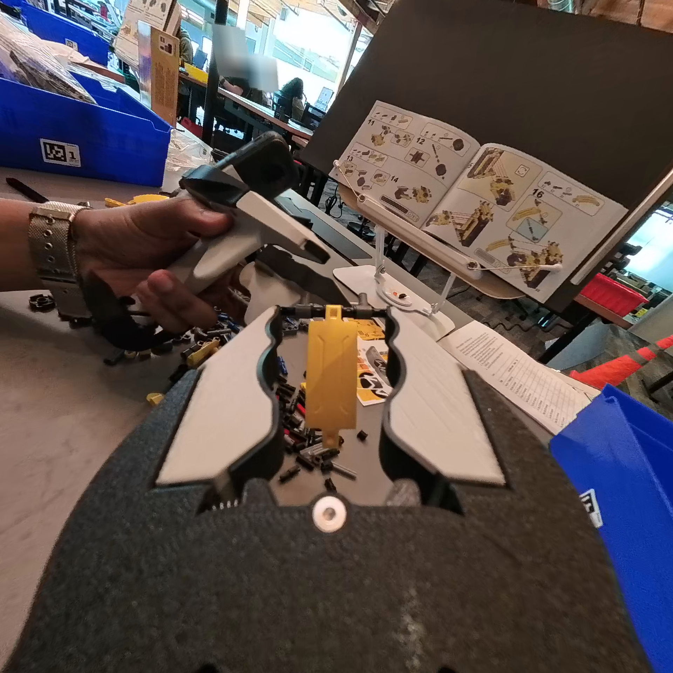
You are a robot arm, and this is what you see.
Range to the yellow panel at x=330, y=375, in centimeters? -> approximately 13.2 centimeters
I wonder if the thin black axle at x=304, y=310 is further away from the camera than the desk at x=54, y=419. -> nope
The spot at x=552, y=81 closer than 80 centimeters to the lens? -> yep
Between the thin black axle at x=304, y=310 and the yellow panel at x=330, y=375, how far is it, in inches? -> approximately 1.4 inches
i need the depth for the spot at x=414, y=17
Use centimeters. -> approximately 41.7 centimeters
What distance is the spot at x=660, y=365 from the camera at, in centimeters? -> approximately 424.7 centimeters
